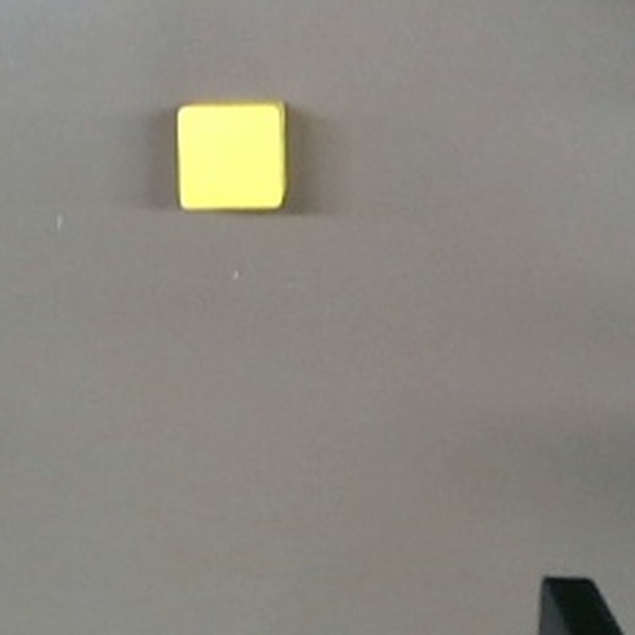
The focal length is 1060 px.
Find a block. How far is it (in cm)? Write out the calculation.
Location: (231, 143)
Edge pixels: (179, 156), (286, 156)
Span in pixels = 286 − 179 = 107 px
Real span ≈ 5.1 cm
Distance from the camera = focal length × real span / span in pixels = 1060 × 5.1 / 107 = 50.5 cm
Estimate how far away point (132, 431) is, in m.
0.586
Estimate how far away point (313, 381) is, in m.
0.579
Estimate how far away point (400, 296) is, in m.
0.570
